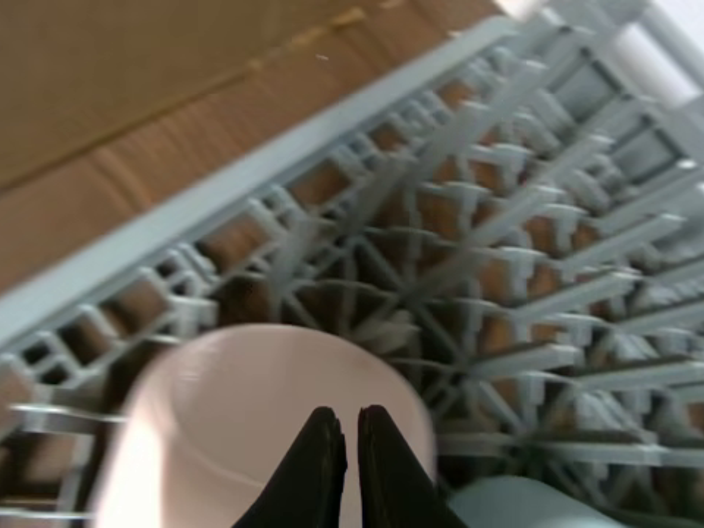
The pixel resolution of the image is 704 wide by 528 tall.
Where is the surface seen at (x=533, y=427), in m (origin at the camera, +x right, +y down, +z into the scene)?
(0.102, 0.092, 0.269)

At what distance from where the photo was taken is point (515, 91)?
281 millimetres

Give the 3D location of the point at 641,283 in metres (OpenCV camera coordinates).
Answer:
(0.202, 0.014, 0.334)

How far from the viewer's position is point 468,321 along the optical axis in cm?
28.4

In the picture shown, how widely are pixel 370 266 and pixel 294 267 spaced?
2.41 inches

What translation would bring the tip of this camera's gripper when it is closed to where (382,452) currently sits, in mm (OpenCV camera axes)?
(8, -5, -21)

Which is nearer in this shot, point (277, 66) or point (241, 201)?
point (241, 201)

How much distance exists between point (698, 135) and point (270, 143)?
0.922ft

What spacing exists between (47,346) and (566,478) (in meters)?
0.274

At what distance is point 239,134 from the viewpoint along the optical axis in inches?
11.40

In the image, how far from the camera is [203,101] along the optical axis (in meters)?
0.289

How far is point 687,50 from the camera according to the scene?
0.987 ft

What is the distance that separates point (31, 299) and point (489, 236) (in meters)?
0.228

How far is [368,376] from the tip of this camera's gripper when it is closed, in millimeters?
85

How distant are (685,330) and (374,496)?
0.340 metres

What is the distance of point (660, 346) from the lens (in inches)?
12.59

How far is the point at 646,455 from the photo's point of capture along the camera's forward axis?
0.198m

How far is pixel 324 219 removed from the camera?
27.3 cm

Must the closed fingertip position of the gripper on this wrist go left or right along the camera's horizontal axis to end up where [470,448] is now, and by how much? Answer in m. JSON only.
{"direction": "right", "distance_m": 0.049}

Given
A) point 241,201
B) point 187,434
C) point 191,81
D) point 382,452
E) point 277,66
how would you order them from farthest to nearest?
point 277,66 > point 191,81 > point 241,201 > point 187,434 > point 382,452

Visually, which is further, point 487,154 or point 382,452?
point 487,154

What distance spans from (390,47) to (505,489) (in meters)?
0.297

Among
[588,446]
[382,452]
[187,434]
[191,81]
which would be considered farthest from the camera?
[191,81]

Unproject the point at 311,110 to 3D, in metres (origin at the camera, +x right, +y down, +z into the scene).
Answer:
(-0.027, -0.100, 0.312)

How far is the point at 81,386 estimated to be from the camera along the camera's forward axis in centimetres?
20.7

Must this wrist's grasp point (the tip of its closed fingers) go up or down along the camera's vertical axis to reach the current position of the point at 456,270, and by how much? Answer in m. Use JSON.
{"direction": "up", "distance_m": 0.031}
